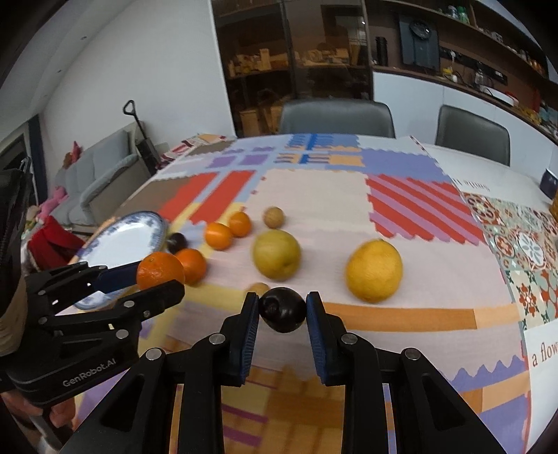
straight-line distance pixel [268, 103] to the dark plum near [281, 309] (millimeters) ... 1405
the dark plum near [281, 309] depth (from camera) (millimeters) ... 109
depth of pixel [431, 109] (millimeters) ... 759
